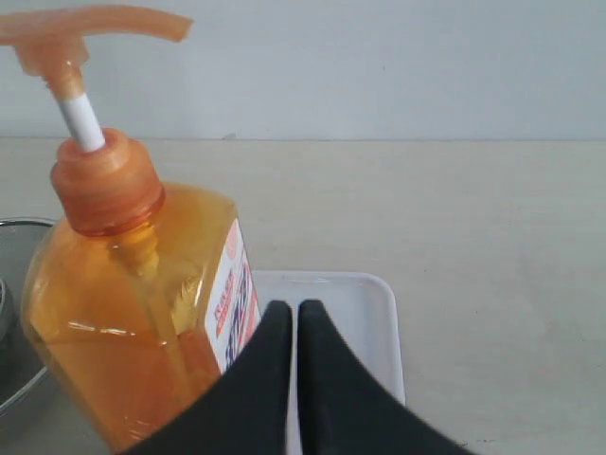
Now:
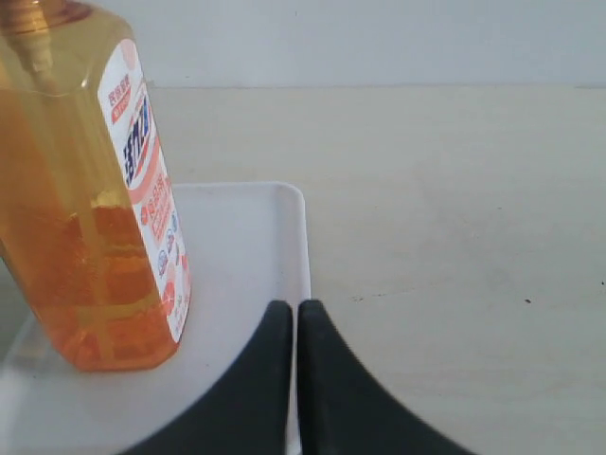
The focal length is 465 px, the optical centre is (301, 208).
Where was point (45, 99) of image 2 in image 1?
[152, 336]
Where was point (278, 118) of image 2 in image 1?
[362, 181]
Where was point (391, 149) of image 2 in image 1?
[489, 228]
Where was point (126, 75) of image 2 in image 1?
[230, 270]
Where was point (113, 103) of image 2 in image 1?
[218, 316]
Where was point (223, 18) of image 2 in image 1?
[307, 75]
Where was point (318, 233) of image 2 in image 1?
[412, 344]
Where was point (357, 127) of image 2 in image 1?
[449, 196]
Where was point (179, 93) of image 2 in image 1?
[259, 147]
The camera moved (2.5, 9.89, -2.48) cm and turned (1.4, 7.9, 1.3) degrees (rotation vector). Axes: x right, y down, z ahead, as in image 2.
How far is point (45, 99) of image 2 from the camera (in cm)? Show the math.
Match in image 1: (152, 336)
Lens distortion: small
With the camera's turn undone = (152, 336) rotated by (-1.4, -7.9, -1.3) degrees = (79, 360)
Disparity in y = 360 - 99 = 261 px
Pixels from centre = 360 - 208 = 152 px
Depth = (focal length × move down - pixels from centre × move ahead) / disparity = (465 × 9.89 - 152 × (-2.48)) / 261 = (4598.85 - (-376.96)) / 261 = 4975.81 / 261 = 19.1 cm
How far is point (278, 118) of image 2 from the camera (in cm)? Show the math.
Match in image 1: (362, 181)
Lens distortion: small
With the camera's turn undone = (362, 181) rotated by (-1.4, -7.9, -1.3) degrees = (297, 192)
Disparity in y = 192 - 118 = 74 px
Pixels from centre = 192 - 208 = -16 px
Depth = (focal length × move down - pixels from centre × move ahead) / disparity = (465 × 9.89 - (-16) × (-2.48)) / 74 = (4598.85 - 39.68) / 74 = 4559.17 / 74 = 61.6 cm
